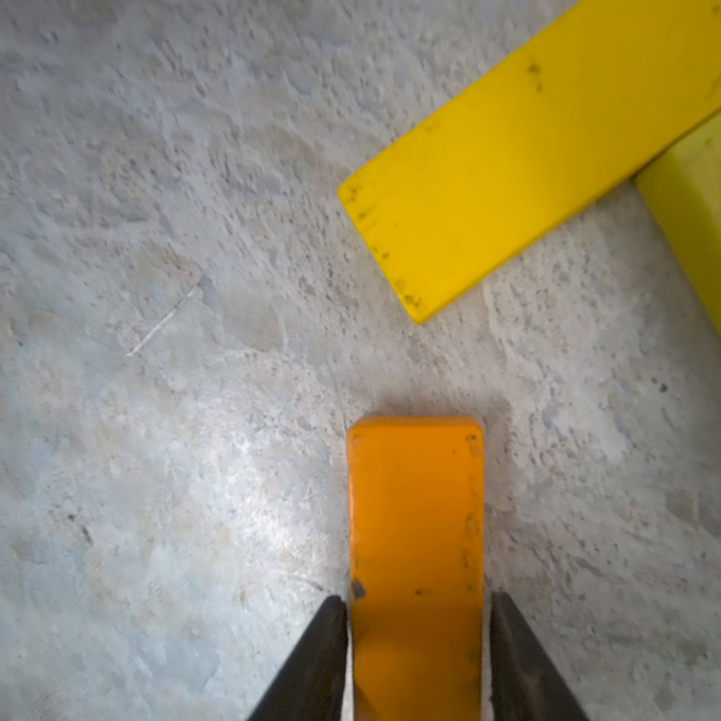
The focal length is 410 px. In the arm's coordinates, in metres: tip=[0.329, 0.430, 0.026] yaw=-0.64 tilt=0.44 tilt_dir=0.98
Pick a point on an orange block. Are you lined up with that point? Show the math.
Orange block: pixel (413, 500)
Spot straight below the gripper: (412, 612)
Error right in the image ~ -0.001 m
Error up in the image ~ 0.029 m
Image right, in the arm's axes = (cos(yaw), sin(yaw)) = (cos(-0.64), sin(-0.64)) = (0.802, -0.597)
Image up, in the arm's axes = (-sin(yaw), cos(yaw)) = (0.597, 0.802)
Move = error right * image right + error up * image up = -0.001 * (0.802, -0.597) + 0.029 * (0.597, 0.802) = (0.017, 0.024) m
Target = tip + move = (0.329, 0.430) + (0.017, 0.024) = (0.346, 0.454) m
Length of the move = sqrt(0.017**2 + 0.024**2) = 0.029 m
Lined up (within 0.02 m)? 0.029 >= 0.02, so no
